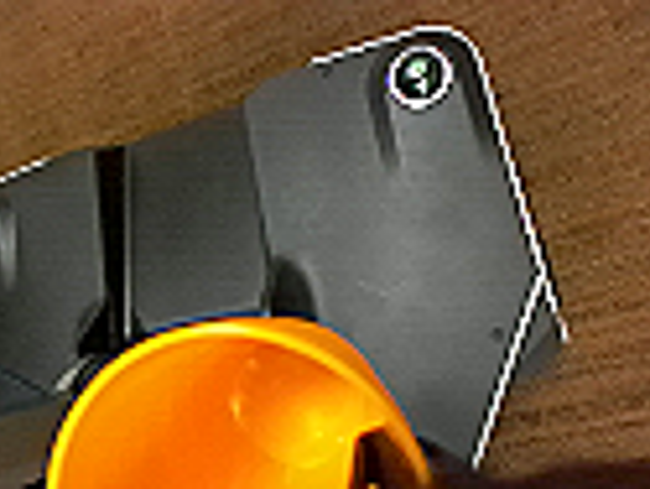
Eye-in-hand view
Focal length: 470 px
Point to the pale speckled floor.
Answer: I'd need a view that shows the pale speckled floor, and this one doesn't.
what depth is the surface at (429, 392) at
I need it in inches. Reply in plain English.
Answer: Roughly 15.1 inches from the viewpoint.
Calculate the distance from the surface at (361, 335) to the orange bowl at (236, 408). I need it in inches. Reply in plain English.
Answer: Roughly 9.8 inches in a straight line.
